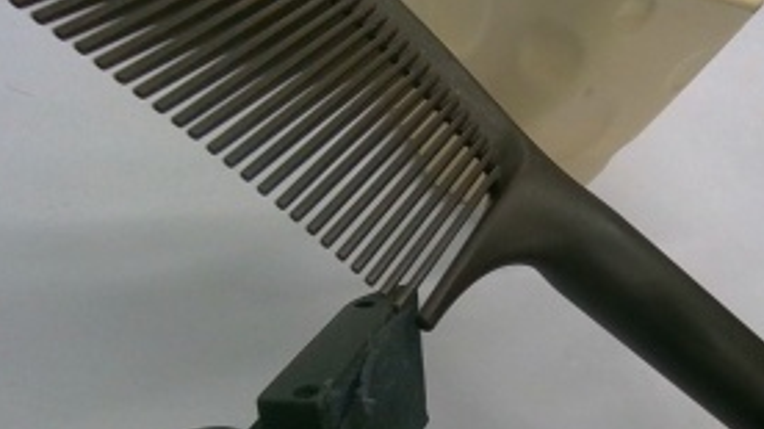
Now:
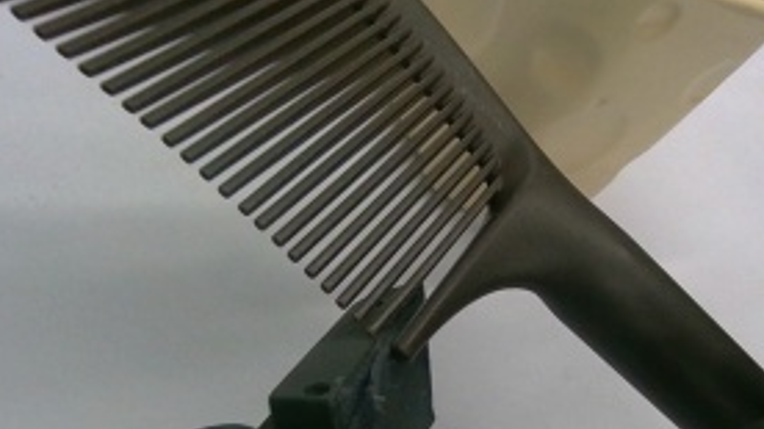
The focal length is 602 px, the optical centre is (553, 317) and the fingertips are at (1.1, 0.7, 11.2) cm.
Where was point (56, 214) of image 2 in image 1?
[89, 219]
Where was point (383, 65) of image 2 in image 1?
[385, 72]
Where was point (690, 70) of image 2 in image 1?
[670, 58]
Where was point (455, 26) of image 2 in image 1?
[447, 31]
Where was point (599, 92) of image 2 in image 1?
[585, 83]
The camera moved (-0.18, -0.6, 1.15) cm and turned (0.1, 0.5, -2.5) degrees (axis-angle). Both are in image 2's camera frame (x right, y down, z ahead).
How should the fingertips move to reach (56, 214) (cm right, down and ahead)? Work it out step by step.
In image 1: (89, 219)
Lens distortion: small
With the camera's turn undone = (89, 219) rotated by (-0.1, -0.5, 2.5) degrees = (85, 199)
Parallax in x = 85 − 56 = 29 px
Pixels from centre = 85 − 553 = -468 px
Depth = (focal length × move right − pixels from centre × move ahead) ÷ parallax = (602 × (-0.18) − (-468) × 1.15) ÷ 29 = (-108.36 − (-538.2)) ÷ 29 = 429.84 ÷ 29 = 14.8 cm
Right of the camera ≈ -12.4 cm
Down from the camera ≈ -2.6 cm
From the fingertips = (right, down, depth) − fingertips = (-12.4, -2.6, 14.8) − (1.1, 0.7, 11.2) = (-13.5, -3.3, 3.6) cm
Between the fingers? no
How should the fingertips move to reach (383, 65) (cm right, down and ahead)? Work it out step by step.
In image 1: (385, 72)
Lens distortion: small
With the camera's turn undone = (385, 72) rotated by (-0.1, -0.5, 2.5) degrees = (390, 65)
Parallax in x = 390 − 383 = 7 px, too small to triangulate
Estimated depth ≈ 7.5 cm
Right of the camera = (x − centre x) × depth ÷ focal length = (383 − 553) × 7.5 ÷ 602 = -2.1 cm
Down from the camera = (y − centre y) × depth ÷ focal length = (65 − 317) × 7.5 ÷ 602 = -3.1 cm
From the fingertips = (right, down, depth) − fingertips = (-2.1, -3.1, 7.5) − (1.1, 0.7, 11.2) = (-3.2, -3.8, -3.7) cm
Between the fingers? no
